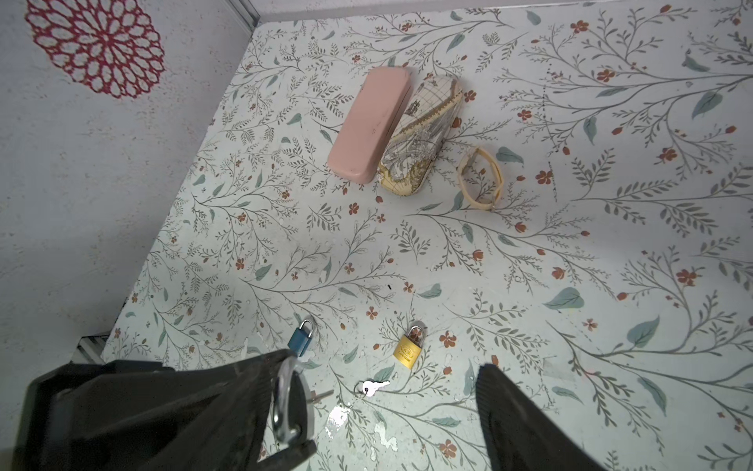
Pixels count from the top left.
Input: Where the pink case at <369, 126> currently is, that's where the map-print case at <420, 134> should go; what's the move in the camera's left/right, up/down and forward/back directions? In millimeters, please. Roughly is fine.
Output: Left: 64mm, then up: 23mm, then forward: 37mm.
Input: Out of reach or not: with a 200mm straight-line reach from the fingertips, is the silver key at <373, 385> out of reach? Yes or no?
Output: Yes.
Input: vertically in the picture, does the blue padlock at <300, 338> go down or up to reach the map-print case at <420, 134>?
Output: Up.
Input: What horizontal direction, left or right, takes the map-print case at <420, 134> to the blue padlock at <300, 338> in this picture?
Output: Left.
